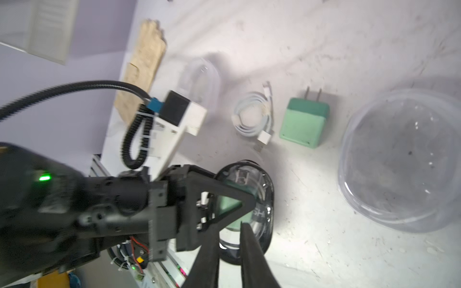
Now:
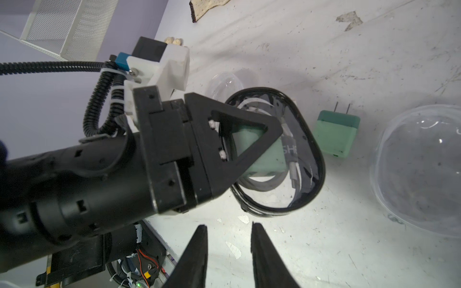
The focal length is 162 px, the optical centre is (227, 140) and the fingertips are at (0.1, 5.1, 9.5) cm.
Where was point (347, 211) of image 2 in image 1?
[316, 202]
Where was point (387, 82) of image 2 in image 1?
[363, 61]
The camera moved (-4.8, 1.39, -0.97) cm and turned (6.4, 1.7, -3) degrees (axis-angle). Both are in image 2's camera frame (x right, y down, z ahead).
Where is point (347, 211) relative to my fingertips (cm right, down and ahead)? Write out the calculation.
Same point in image 1: (316, 202)
Lens distortion: small
Without the rotation = (316, 202) rotated by (-6.4, -1.7, 3) degrees = (310, 227)
Parallax in x = 310 - 347 = -37 px
Pixels from centre = 310 - 227 = 83 px
Depth = (focal length · move right - pixels from centre · move ahead) / parallax = (162 · (-4.8) - 83 · (-0.97)) / (-37) = (-777.6 - (-80.51)) / (-37) = -697.09 / (-37) = 18.8 cm
Right of the camera ≈ 14.0 cm
Down from the camera ≈ 7.7 cm
From the fingertips = (right, down, depth) - fingertips = (14.0, 7.7, 18.8) - (0.1, 5.1, 9.5) = (13.9, 2.6, 9.3) cm
Is that point where the fingertips would close? no
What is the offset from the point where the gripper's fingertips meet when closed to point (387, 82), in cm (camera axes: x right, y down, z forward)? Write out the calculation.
Same point in image 1: (363, 61)
Lens distortion: small
Without the rotation = (363, 61) rotated by (-6.4, -1.7, 3) degrees = (353, 90)
Parallax in x = 353 - 387 = -34 px
Pixels from centre = 353 - 227 = 126 px
Depth = (focal length · move right - pixels from centre · move ahead) / parallax = (162 · (-4.8) - 126 · (-0.97)) / (-34) = (-777.6 - (-122.22)) / (-34) = -655.38 / (-34) = 19.3 cm
Right of the camera ≈ 19.2 cm
Down from the camera ≈ -6.5 cm
From the fingertips = (right, down, depth) - fingertips = (19.2, -6.5, 19.3) - (0.1, 5.1, 9.5) = (19.1, -11.6, 9.8) cm
Is that point where the fingertips would close? no
